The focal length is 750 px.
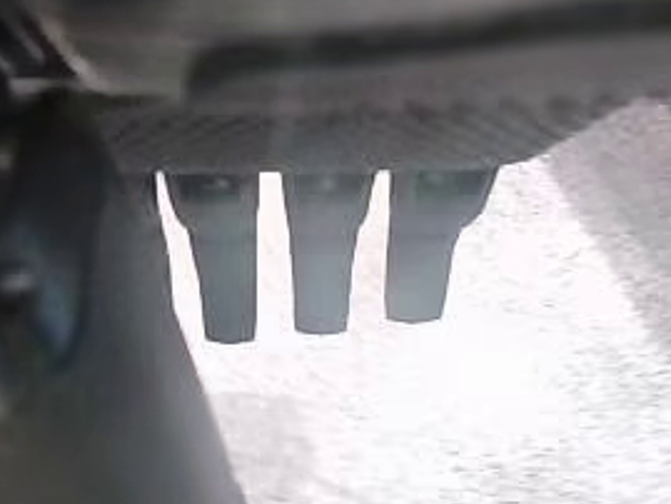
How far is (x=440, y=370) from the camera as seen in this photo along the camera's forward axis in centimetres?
61.1

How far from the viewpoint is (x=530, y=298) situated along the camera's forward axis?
2.123ft

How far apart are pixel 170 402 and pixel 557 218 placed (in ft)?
2.137

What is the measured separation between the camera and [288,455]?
0.566 meters

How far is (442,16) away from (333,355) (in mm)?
556

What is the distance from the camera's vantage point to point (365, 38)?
0.185ft

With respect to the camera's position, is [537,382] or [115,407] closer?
[115,407]

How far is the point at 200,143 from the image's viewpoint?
74 millimetres

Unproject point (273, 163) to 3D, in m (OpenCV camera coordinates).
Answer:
(-0.007, -0.009, 0.082)

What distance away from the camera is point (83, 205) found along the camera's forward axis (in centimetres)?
5.5

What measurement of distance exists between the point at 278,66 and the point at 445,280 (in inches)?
3.49

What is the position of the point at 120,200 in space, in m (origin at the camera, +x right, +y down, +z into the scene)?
(-0.017, -0.004, 0.060)

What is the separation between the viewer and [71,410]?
5.2 centimetres

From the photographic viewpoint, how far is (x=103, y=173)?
0.059 metres

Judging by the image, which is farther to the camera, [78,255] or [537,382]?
[537,382]

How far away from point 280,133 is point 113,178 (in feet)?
0.061

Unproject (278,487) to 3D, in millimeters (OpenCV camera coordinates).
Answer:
(-45, 180, 556)

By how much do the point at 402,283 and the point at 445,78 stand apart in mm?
80

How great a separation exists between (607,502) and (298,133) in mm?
601

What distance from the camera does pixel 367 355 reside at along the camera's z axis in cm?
60.6
